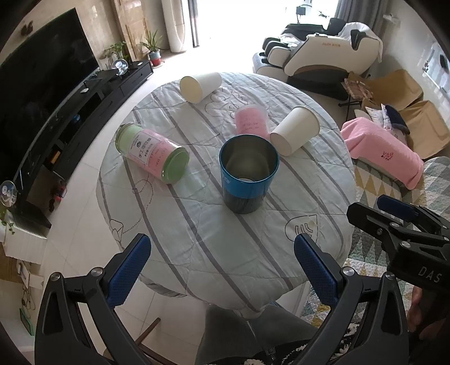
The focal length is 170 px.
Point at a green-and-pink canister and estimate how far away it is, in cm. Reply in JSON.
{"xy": [153, 153], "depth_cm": 24.1}
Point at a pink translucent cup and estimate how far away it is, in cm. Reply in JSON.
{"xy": [250, 120], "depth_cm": 27.8}
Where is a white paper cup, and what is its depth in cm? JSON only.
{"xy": [295, 130], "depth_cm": 27.5}
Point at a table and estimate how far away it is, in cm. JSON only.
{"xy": [196, 247], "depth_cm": 24.1}
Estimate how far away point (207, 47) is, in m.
2.00
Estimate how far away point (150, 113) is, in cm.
36.4
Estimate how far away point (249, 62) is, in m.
1.75
